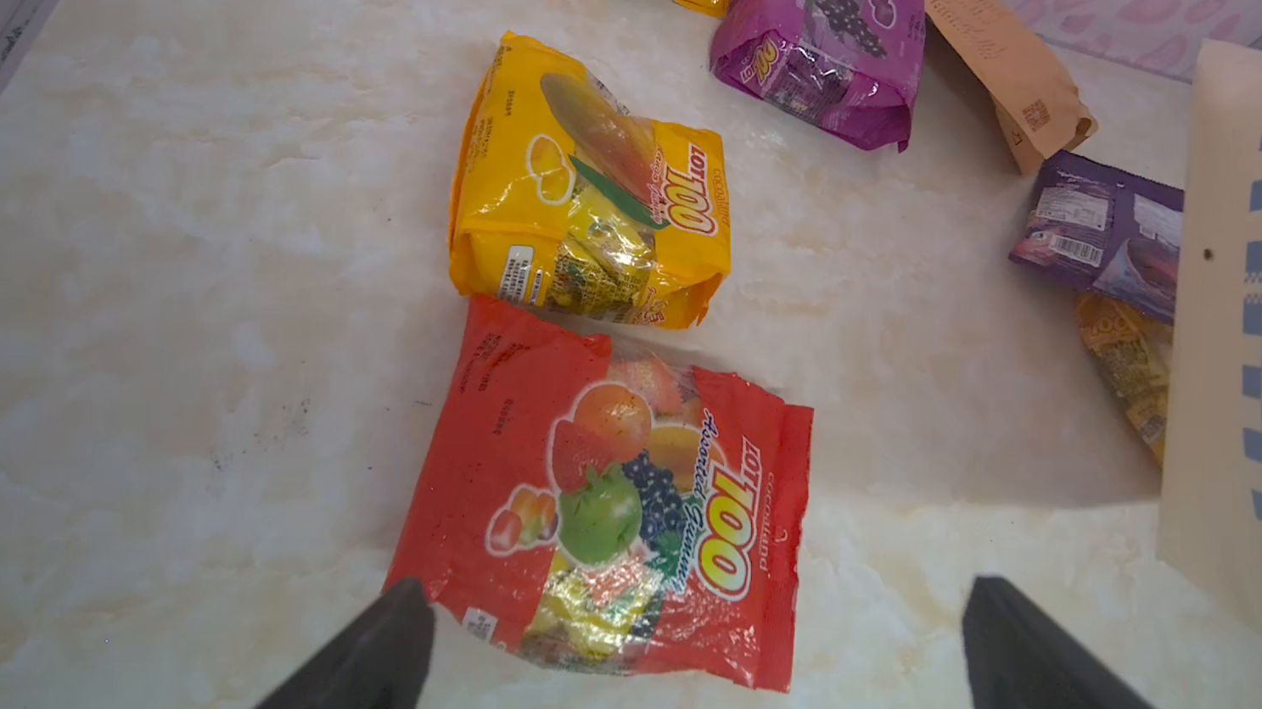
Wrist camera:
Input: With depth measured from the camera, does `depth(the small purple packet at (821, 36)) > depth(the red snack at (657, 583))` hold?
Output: yes
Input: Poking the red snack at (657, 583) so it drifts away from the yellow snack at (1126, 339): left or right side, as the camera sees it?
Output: right
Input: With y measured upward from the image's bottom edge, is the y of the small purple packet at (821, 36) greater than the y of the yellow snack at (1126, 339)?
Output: yes
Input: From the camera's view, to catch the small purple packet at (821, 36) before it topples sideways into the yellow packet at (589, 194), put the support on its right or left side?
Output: left
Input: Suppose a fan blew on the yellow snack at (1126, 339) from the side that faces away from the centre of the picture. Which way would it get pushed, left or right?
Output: left
